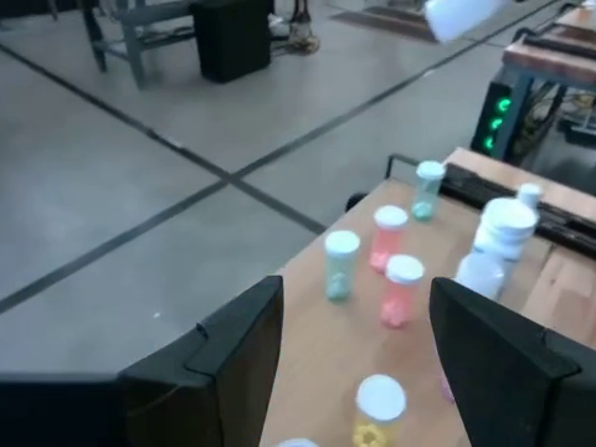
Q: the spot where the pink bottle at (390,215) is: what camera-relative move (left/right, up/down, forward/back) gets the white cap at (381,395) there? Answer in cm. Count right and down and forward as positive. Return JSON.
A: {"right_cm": 2.4, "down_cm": -10.4, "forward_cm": 12.7}
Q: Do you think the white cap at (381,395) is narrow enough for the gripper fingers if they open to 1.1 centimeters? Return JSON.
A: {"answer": false}
